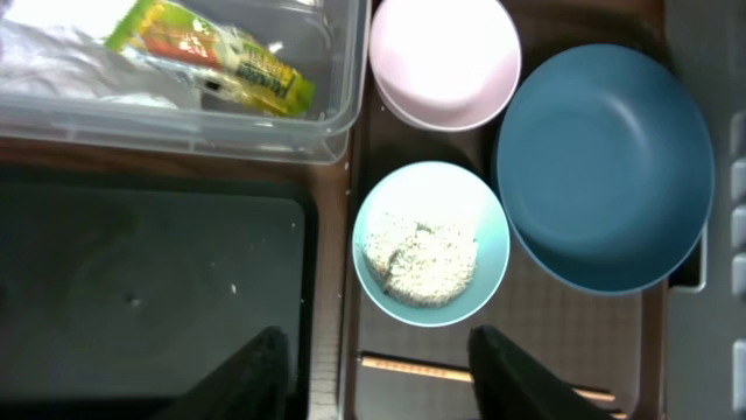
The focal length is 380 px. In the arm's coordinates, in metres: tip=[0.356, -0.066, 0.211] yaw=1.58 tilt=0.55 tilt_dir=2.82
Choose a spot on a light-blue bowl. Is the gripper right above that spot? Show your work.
Light-blue bowl: at (431, 187)
Spot straight below the gripper: (322, 266)
Gap right in the picture: about 0.086 m
Gap up in the picture: about 0.064 m
Picture right, in the arm's axes = (cos(yaw), sin(yaw)) = (cos(1.58), sin(1.58)) = (-0.009, 1.000)
Picture up, in the arm's axes = (-sin(yaw), cos(yaw)) = (-1.000, -0.009)
Move = gap right * picture right + gap up * picture up = 0.086 * (-0.009, 1.000) + 0.064 * (-1.000, -0.009) = (-0.065, 0.085) m
Target = tip + move = (0.356, -0.066) + (-0.065, 0.085) = (0.291, 0.019) m
Length of the move = sqrt((-0.065)^2 + 0.085^2) = 0.107 m
Lined up (within 0.02 m)? 0.107 >= 0.02, so no
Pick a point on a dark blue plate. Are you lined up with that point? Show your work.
Dark blue plate: at (604, 173)
Spot straight below the gripper: (322, 266)
Gap right in the picture: about 0.262 m
Gap up in the picture: about 0.086 m
Picture right, in the arm's axes = (cos(yaw), sin(yaw)) = (cos(1.58), sin(1.58)) = (-0.009, 1.000)
Picture up, in the arm's axes = (-sin(yaw), cos(yaw)) = (-1.000, -0.009)
Move = gap right * picture right + gap up * picture up = 0.262 * (-0.009, 1.000) + 0.086 * (-1.000, -0.009) = (-0.088, 0.261) m
Target = tip + move = (0.356, -0.066) + (-0.088, 0.261) = (0.268, 0.195) m
Length of the move = sqrt((-0.088)^2 + 0.261^2) = 0.275 m
Lined up (within 0.02 m)? 0.275 >= 0.02, so no
